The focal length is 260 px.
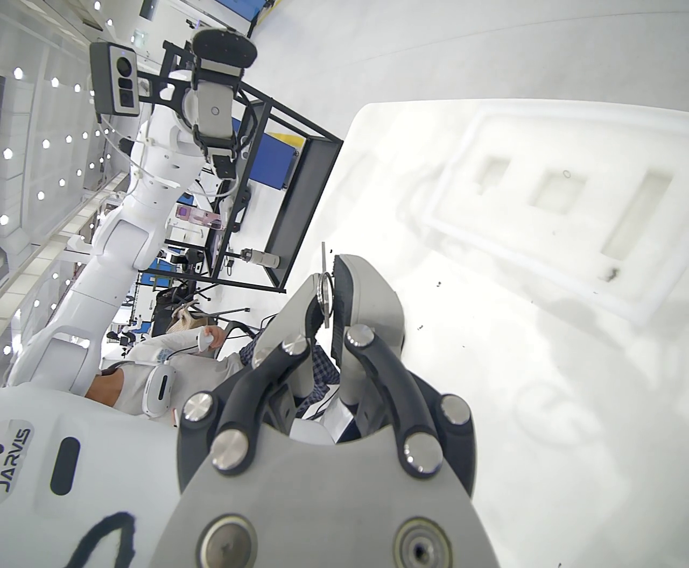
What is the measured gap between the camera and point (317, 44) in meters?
2.568

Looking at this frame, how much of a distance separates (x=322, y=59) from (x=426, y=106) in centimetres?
259.9

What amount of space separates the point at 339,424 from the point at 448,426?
0.958 m

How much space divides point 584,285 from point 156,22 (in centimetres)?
723.7

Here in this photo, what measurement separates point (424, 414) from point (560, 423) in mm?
356

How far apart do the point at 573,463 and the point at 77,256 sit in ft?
21.866

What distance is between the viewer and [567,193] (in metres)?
0.287

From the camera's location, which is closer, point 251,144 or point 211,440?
point 211,440

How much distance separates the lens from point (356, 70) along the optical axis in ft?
6.173

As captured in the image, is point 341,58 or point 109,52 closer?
point 109,52

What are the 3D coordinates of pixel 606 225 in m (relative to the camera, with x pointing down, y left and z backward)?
(-0.059, -0.297, -0.254)

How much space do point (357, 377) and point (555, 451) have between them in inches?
14.40

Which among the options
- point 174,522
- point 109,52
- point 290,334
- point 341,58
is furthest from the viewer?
point 341,58

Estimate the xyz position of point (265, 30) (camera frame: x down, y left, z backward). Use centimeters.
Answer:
(-482.8, 132.0, -466.2)

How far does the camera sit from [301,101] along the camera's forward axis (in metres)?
2.611

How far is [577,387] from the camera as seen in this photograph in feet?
0.899

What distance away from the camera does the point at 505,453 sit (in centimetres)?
31.9

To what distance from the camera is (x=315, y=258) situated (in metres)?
0.764

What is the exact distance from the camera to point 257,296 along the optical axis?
2511 mm

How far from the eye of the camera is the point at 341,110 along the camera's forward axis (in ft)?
6.373

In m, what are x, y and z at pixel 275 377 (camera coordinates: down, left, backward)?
(0.031, 0.018, -0.080)

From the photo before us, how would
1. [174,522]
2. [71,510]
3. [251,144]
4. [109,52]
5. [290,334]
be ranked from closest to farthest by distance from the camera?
[174,522], [290,334], [109,52], [71,510], [251,144]
